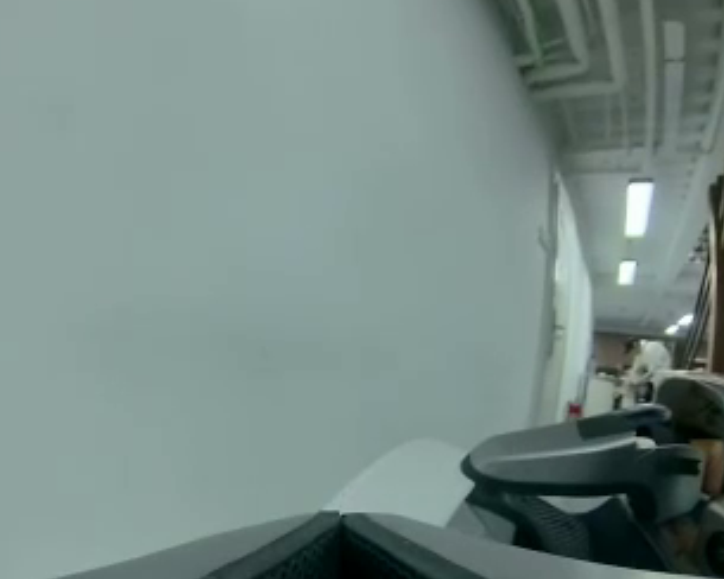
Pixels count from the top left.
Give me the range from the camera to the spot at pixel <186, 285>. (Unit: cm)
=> Close to 38.7 cm.
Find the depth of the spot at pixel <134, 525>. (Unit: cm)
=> The spot at pixel <134, 525> sits about 30.8 cm away.
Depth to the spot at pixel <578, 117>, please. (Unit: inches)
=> It's roughly 85.5 in from the lens.
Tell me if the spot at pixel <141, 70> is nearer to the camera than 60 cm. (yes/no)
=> Yes
